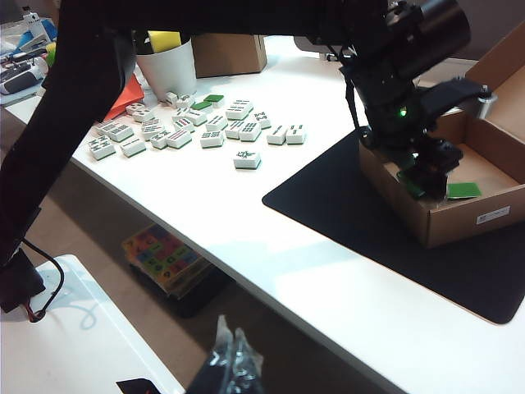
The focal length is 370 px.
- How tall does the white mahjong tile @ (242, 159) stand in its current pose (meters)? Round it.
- 0.02 meters
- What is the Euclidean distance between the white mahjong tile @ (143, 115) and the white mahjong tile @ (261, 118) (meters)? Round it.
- 0.33 meters
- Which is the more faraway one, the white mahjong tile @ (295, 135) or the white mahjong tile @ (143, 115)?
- the white mahjong tile @ (143, 115)
